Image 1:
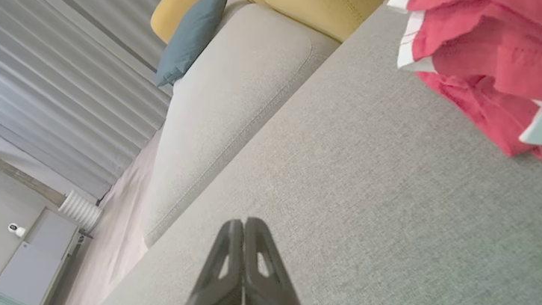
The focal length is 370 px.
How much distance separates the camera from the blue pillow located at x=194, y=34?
1.71m.

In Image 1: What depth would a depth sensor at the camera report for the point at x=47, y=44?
3.51m.

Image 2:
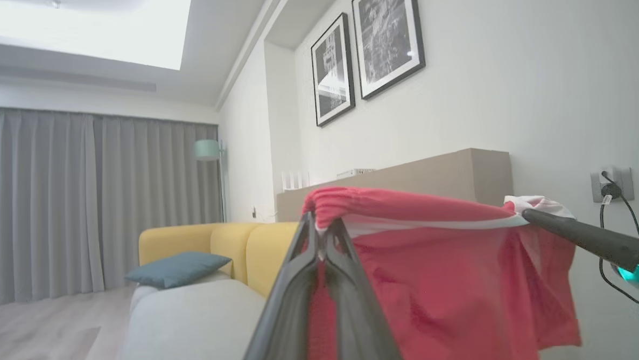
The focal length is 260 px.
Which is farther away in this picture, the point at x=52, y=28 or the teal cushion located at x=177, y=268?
The point at x=52, y=28.

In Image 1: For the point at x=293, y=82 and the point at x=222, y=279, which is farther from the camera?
The point at x=293, y=82.

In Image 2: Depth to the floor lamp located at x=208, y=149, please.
3.26m.

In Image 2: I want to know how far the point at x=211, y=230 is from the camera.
2.78m.

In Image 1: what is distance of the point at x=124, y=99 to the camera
3.83m.

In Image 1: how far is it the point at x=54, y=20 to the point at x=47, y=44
0.24m.

